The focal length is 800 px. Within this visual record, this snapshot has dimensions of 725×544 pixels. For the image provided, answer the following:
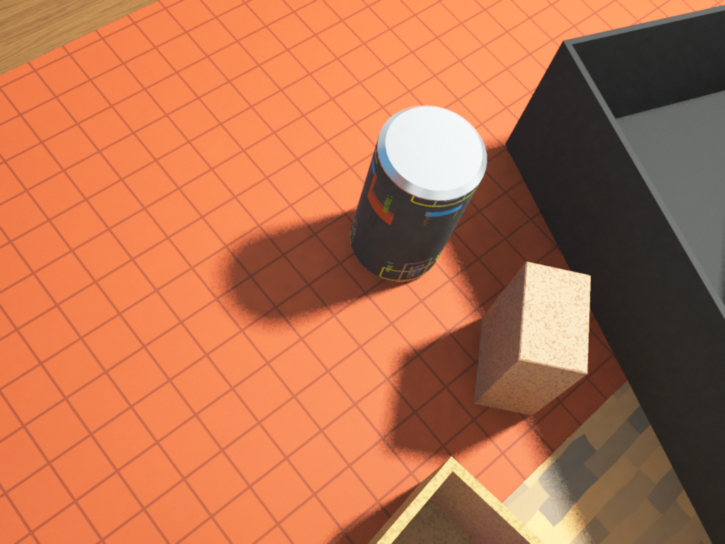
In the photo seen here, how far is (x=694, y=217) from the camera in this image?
24.56 inches

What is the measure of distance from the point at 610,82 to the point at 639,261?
0.156 metres

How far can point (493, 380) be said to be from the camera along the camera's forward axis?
19.58 inches

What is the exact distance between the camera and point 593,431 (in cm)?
54.0

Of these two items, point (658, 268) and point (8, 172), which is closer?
point (658, 268)

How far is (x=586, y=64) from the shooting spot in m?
0.554

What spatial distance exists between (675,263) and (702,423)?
10.3cm

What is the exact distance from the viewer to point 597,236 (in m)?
0.546

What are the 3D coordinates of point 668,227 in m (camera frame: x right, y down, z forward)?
(0.181, -0.027, 0.475)

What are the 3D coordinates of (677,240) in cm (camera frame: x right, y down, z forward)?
(18.4, -1.8, 47.1)

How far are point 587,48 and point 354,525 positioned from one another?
0.343 m

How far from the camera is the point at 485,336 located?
54.3 centimetres

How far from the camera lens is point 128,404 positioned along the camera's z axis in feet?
1.642

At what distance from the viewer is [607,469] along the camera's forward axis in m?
0.530

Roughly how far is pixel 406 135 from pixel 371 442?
0.195 metres

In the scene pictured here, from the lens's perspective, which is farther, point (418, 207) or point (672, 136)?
point (672, 136)

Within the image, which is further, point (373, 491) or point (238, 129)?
point (238, 129)
